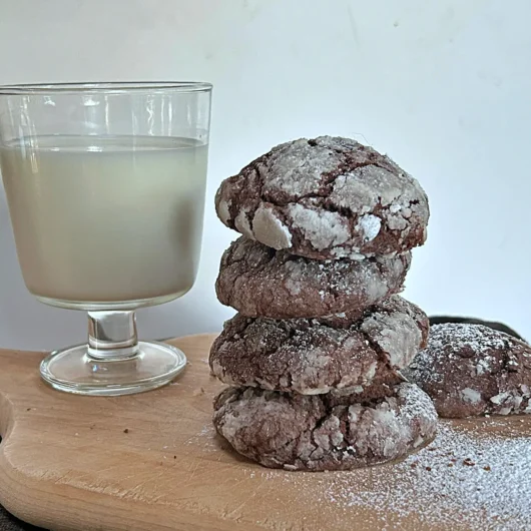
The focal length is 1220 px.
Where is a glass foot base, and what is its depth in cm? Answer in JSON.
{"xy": [113, 371], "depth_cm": 46.8}
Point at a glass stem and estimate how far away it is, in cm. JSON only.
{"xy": [112, 336], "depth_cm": 47.8}
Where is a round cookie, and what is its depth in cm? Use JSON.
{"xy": [324, 428], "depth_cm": 38.5}
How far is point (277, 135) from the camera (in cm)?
53.8
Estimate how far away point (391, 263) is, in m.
0.39
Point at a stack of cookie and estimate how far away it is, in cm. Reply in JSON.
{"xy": [321, 308], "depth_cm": 37.5}
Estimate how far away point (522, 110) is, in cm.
54.3
